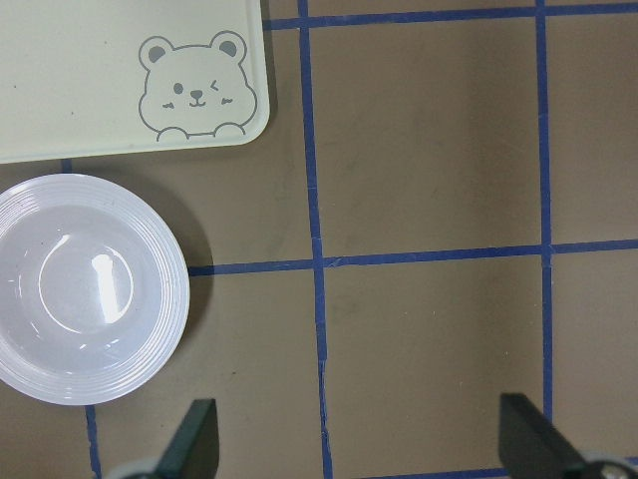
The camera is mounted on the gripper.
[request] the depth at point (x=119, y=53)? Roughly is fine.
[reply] It's roughly 450 millimeters from the lens.
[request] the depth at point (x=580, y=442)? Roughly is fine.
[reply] It's roughly 501 millimeters from the lens.
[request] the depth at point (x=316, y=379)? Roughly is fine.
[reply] It's roughly 487 millimeters from the lens.
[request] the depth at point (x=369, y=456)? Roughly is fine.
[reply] It's roughly 496 millimeters from the lens.
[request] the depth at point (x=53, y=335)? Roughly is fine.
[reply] It's roughly 466 millimeters from the lens.
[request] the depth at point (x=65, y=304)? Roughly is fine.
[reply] It's roughly 467 millimeters from the lens.
